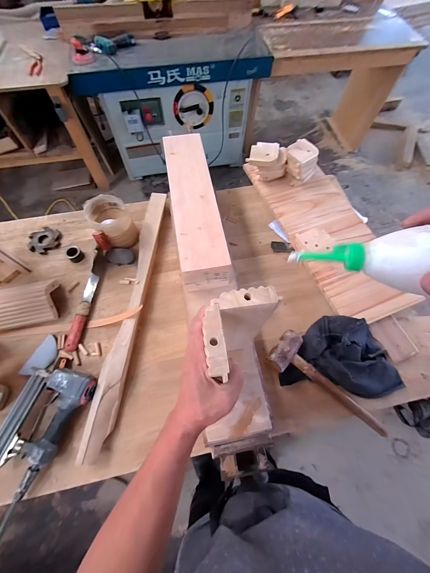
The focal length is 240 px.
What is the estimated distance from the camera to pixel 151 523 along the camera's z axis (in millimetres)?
263

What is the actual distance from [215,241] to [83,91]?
1.391 m

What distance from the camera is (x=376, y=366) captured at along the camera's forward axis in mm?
614

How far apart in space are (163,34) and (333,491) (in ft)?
8.277

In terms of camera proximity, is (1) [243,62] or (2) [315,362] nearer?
(2) [315,362]

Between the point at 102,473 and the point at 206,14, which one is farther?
the point at 206,14

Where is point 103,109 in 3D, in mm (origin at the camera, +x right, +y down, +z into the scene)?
(-671, -1063, 1433)

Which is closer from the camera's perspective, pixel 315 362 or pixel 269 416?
pixel 269 416

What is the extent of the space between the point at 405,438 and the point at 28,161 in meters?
2.750

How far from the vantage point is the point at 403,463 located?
1.237 metres

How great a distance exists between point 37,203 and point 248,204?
5.697ft

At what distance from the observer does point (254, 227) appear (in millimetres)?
842

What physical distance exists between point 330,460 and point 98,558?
1.309 metres

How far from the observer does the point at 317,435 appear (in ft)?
4.025

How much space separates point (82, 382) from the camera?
0.567m

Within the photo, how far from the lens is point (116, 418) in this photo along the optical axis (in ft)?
1.915

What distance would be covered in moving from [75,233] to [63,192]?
1.346 meters

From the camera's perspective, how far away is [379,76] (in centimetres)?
153.8

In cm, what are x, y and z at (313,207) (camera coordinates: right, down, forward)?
(34.2, -27.4, 83.1)

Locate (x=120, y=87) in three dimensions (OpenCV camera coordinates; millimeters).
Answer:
(-511, -1078, 1292)

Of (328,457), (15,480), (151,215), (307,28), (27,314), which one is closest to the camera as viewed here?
(15,480)

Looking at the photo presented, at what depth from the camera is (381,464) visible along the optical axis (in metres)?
1.189

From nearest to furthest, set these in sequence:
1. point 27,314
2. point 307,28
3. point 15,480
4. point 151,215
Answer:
point 15,480 → point 27,314 → point 151,215 → point 307,28
